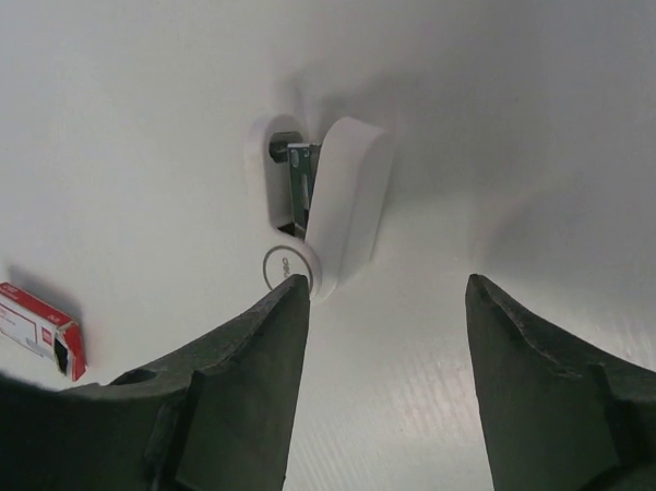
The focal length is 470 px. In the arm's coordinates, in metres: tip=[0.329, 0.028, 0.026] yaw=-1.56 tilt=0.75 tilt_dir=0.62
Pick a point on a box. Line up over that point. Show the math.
Box: pixel (33, 322)
Where the gripper would land: (414, 262)
Gap right in the image ~ -0.239 m
Gap up in the image ~ -0.074 m
Image right, in the arm's axes = (cos(yaw), sin(yaw)) = (cos(-1.56), sin(-1.56)) = (0.011, -1.000)
Image up, in the arm's axes = (-sin(yaw), cos(yaw)) = (1.000, 0.011)
Move = gap right * image right + gap up * image up = -0.239 * (0.011, -1.000) + (-0.074) * (1.000, 0.011) = (-0.077, 0.238) m
Target = tip + move = (0.329, 0.028) + (-0.077, 0.238) = (0.252, 0.266) m
Distance to move = sqrt((-0.077)**2 + 0.238**2) = 0.250 m
Already lined up (within 0.02 m)? 0.250 >= 0.02, so no
